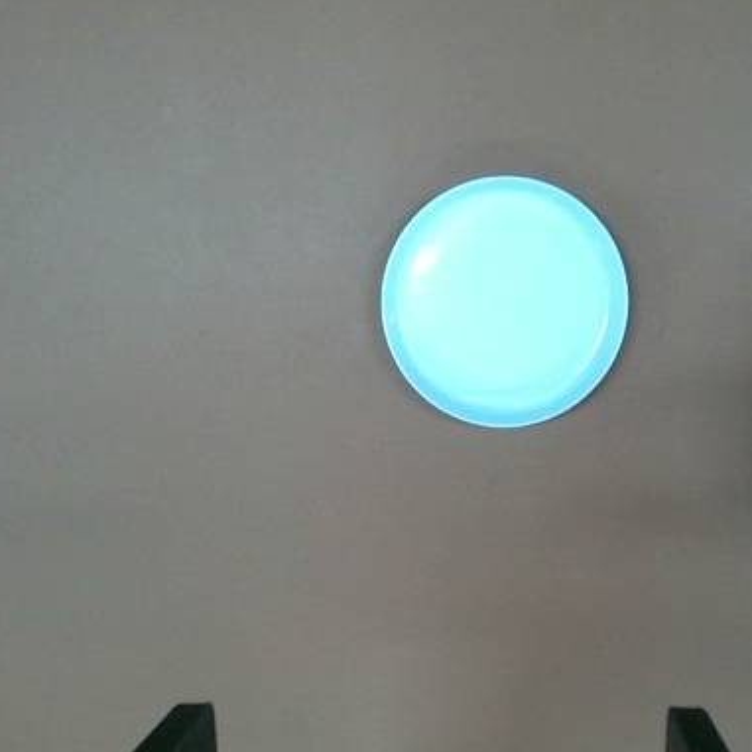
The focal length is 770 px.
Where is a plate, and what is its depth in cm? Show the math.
Position in the image: (506, 276)
Endpoints: (504, 176), (504, 426)
Size in pixels = 426 − 176 = 250 px
Real size ≈ 18.5 cm
Distance = focal length × real size ÷ size in pixels = 770 × 18.5 ÷ 250 = 57.0 cm
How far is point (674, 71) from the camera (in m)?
0.552
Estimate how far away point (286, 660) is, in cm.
66.1
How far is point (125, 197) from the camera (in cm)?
58.3
